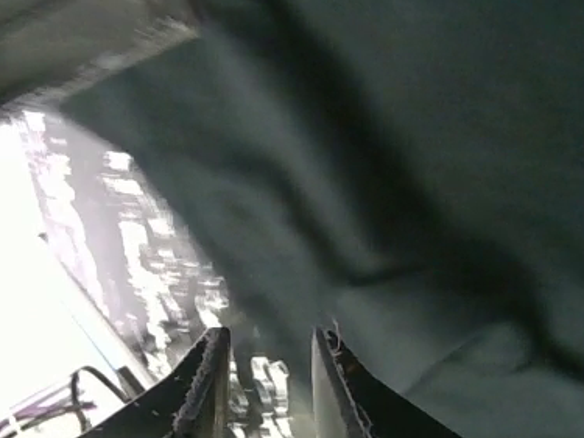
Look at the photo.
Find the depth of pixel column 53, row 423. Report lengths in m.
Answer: Estimated at 0.814 metres.
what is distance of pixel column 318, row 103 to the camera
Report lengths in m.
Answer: The camera is 0.201 metres from pixel column 318, row 103.
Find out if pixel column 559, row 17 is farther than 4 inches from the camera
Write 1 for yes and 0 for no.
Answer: 1
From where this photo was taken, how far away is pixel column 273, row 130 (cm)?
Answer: Pixel column 273, row 130 sits about 21.8 centimetres away.
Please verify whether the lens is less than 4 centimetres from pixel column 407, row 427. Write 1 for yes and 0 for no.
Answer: 0
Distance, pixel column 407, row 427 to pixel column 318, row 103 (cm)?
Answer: 13.5 centimetres or so.
